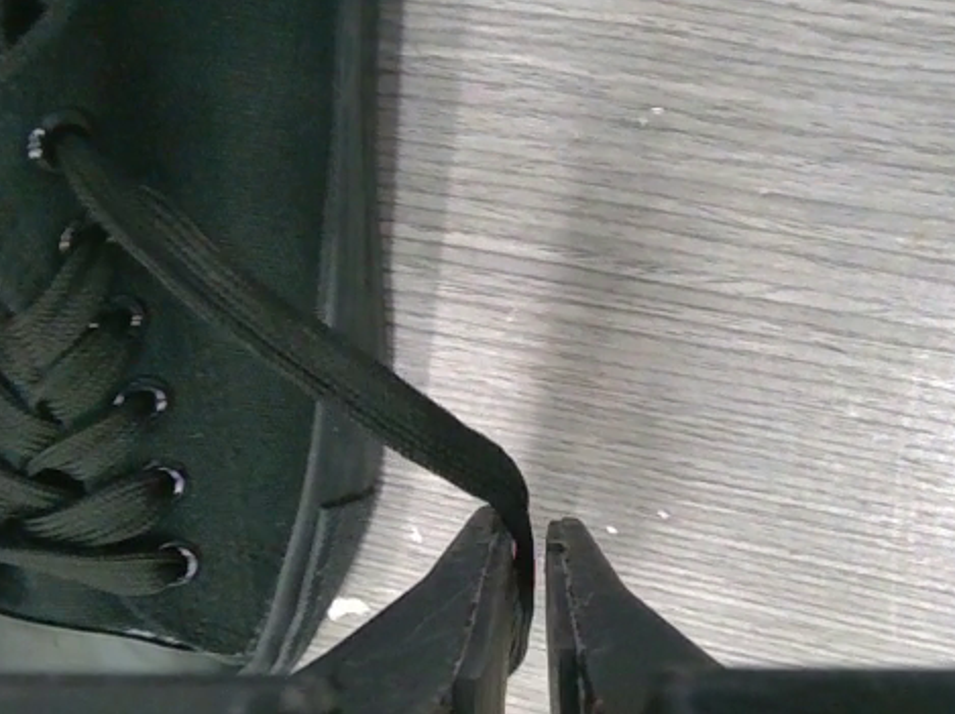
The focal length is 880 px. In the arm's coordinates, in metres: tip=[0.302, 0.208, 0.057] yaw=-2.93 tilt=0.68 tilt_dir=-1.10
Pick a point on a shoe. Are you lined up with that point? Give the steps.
Shoe: pixel (174, 403)
Going straight down, the gripper lands at: (569, 465)
Error right in the picture ~ -0.063 m
Error up in the picture ~ 0.019 m
Picture right, in the arm's axes = (cos(yaw), sin(yaw)) = (cos(-2.93), sin(-2.93)) = (-0.978, -0.210)
Picture up, in the arm's axes = (-sin(yaw), cos(yaw)) = (0.210, -0.978)
Move = error right * picture right + error up * picture up = -0.063 * (-0.978, -0.210) + 0.019 * (0.210, -0.978) = (0.066, -0.005) m
Target = tip + move = (0.302, 0.208) + (0.066, -0.005) = (0.368, 0.203) m
Distance to move = sqrt(0.066**2 + (-0.005)**2) = 0.066 m
Lined up (within 0.02 m)? 0.066 >= 0.02, so no
